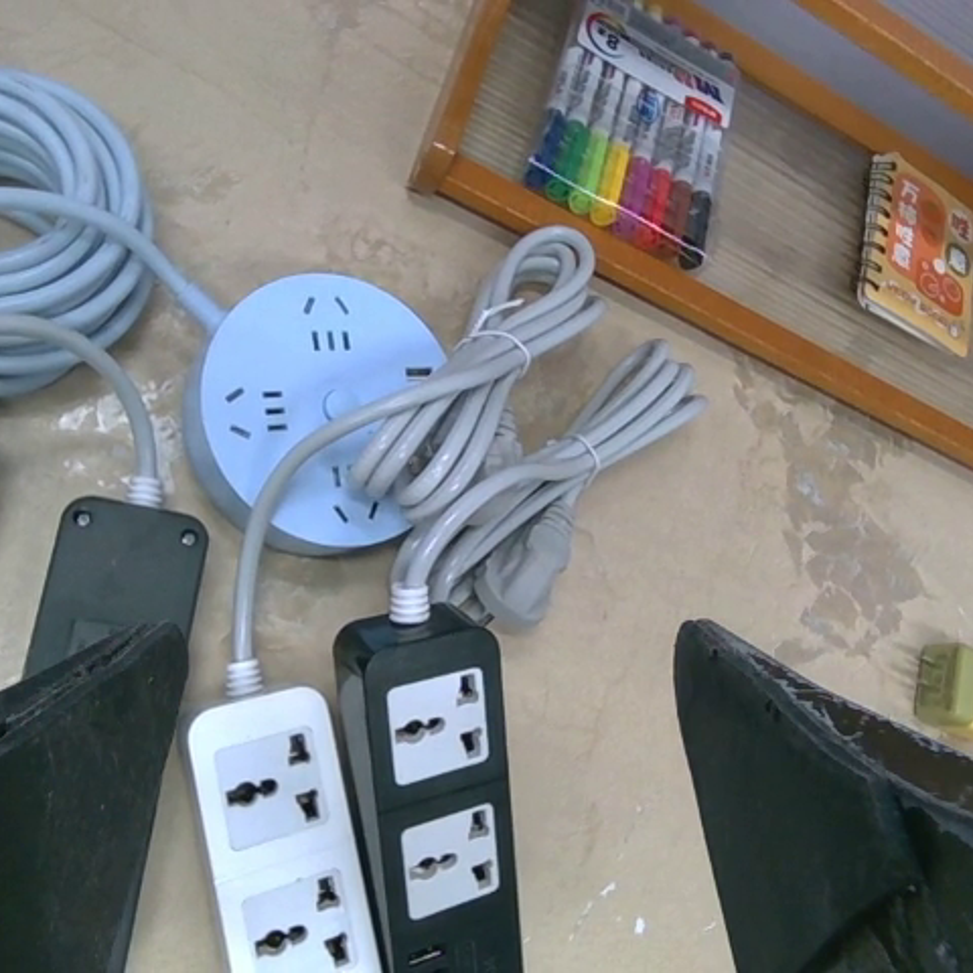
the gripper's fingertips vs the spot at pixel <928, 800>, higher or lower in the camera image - higher
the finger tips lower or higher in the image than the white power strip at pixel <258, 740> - higher
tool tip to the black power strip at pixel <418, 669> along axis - 6.6 cm
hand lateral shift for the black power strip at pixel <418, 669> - left: 0.9 cm
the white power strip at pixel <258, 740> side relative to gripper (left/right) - left
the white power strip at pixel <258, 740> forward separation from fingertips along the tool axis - 5.6 cm
